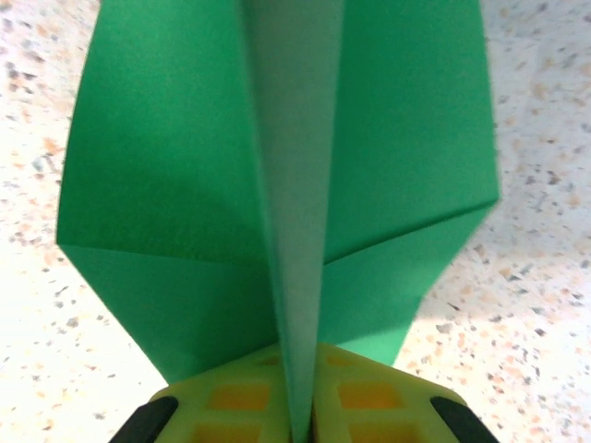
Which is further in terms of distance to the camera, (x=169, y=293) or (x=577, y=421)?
(x=577, y=421)

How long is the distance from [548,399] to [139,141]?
0.447 ft

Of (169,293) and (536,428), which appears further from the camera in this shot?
(536,428)

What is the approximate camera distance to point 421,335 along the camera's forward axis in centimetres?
10.6

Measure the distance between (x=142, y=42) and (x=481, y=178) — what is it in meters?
0.084

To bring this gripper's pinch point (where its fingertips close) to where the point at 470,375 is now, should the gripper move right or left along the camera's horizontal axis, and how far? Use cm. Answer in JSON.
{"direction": "right", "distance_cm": 5.1}

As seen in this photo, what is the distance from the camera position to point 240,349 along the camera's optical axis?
0.085 m

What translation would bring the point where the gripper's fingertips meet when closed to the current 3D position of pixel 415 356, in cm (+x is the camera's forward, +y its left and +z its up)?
(1.5, -3.4, -0.5)

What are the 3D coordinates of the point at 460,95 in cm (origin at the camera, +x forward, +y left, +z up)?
(8.4, -3.8, 3.0)

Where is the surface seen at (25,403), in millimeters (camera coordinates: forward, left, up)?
(119, 91, -60)

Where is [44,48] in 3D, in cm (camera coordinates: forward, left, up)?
(8.8, 6.2, 4.4)

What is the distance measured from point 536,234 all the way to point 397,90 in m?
0.055

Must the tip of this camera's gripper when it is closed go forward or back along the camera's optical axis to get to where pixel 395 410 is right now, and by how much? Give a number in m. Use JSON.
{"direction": "back", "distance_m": 0.034}

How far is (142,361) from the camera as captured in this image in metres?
0.113

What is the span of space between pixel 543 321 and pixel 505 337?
0.011m

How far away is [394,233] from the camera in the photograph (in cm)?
8.7

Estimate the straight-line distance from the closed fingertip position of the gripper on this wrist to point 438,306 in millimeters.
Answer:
42

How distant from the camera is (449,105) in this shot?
84mm

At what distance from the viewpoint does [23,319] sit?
0.110 metres

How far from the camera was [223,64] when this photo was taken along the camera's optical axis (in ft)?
0.248

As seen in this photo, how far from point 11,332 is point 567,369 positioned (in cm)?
17.0

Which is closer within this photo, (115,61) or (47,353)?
(115,61)

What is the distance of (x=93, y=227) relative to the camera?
0.078 meters

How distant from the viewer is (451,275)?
100 millimetres
